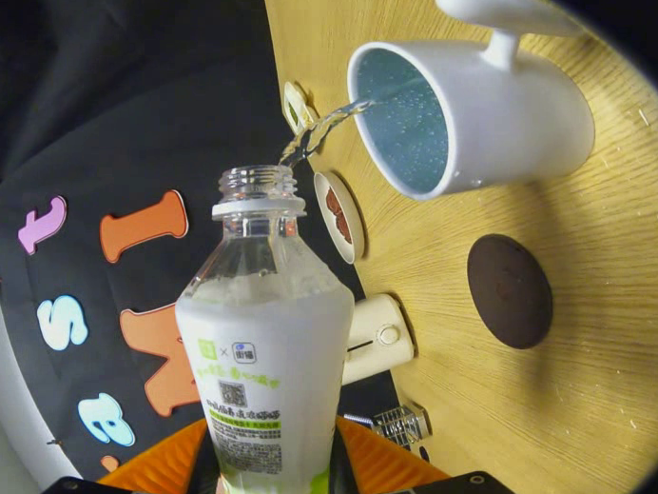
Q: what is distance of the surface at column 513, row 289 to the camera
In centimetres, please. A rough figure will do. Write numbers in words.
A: Eighteen centimetres.
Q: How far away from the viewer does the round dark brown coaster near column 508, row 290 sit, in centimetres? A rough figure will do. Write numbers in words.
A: Nineteen centimetres.
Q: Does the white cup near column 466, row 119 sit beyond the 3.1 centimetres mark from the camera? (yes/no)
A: Yes.
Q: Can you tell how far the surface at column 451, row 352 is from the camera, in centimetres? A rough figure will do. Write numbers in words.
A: Thirty centimetres.
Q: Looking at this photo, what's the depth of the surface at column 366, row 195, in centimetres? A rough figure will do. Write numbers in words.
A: Forty-three centimetres.
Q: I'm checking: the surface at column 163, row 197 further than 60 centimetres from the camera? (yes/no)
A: Yes.
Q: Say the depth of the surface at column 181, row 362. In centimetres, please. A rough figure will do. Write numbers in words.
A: Sixty-seven centimetres.
